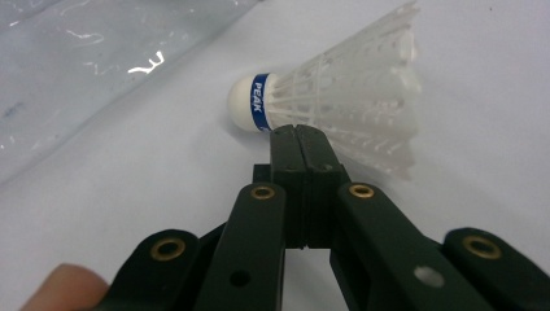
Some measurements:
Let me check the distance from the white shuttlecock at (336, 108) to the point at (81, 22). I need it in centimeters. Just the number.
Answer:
17.7
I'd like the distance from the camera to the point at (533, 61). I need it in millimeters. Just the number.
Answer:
150
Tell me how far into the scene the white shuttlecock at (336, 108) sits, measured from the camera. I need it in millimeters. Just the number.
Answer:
109
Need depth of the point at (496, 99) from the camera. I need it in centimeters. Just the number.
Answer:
14.1
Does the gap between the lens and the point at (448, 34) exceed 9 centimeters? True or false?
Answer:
true
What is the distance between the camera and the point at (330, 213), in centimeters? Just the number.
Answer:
8.2
